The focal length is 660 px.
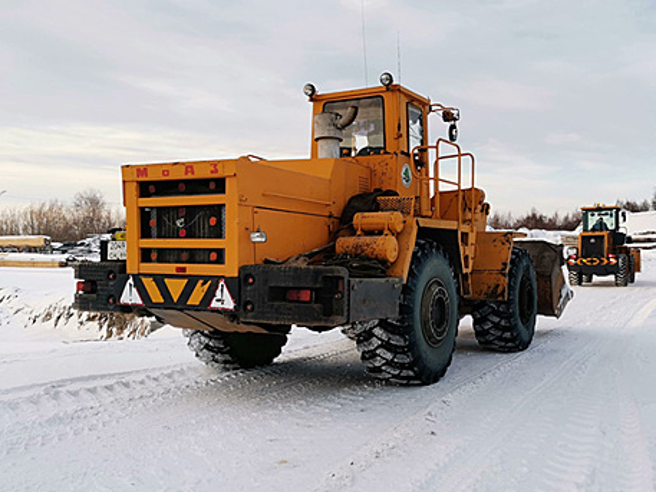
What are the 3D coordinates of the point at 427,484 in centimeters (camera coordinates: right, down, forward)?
(56, 135, 371)

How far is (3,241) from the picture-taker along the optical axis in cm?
4426

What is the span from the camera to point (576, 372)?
6.90 m

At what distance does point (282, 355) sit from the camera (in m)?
8.21

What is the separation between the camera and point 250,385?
6.33 m

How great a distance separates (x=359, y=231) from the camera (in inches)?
238

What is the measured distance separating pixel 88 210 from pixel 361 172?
7143 cm

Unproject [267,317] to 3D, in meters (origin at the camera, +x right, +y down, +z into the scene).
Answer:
(-0.47, 0.56, 5.13)

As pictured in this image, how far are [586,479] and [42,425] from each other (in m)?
3.75

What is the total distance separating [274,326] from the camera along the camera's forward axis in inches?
230

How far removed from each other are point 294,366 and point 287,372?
0.37 meters

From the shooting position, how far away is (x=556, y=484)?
145 inches

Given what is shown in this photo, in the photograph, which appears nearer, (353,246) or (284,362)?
(353,246)

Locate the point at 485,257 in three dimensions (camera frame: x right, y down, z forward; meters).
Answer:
(1.99, 0.14, 8.24)

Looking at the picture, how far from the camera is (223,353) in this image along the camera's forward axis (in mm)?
6987

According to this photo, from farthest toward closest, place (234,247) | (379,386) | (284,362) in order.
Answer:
(284,362)
(379,386)
(234,247)

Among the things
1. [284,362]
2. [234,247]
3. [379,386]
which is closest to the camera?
[234,247]

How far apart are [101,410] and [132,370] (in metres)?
1.56

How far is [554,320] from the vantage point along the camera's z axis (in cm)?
1217

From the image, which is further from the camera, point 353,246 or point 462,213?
point 462,213

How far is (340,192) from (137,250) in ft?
6.79

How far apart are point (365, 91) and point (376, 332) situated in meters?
2.91

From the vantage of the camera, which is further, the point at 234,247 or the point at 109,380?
the point at 109,380
